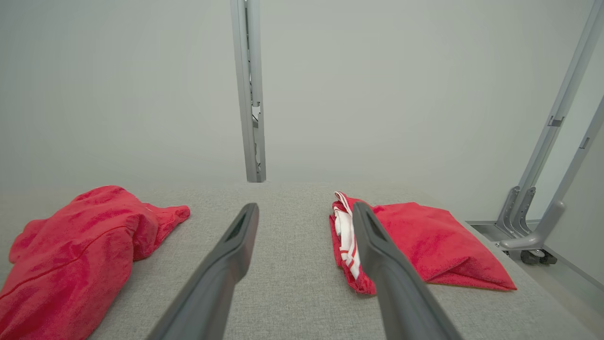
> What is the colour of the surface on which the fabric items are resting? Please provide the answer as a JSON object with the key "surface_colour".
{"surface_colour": "grey"}
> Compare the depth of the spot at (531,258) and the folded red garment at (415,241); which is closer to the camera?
The nearer to the camera, of the spot at (531,258) and the folded red garment at (415,241), is the folded red garment.
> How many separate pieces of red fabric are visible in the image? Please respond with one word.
Two
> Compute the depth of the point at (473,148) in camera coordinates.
The point at (473,148) lies at roughly 82.7 cm from the camera.
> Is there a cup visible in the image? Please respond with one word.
No
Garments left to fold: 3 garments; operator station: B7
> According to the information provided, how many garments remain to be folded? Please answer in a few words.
3 garments
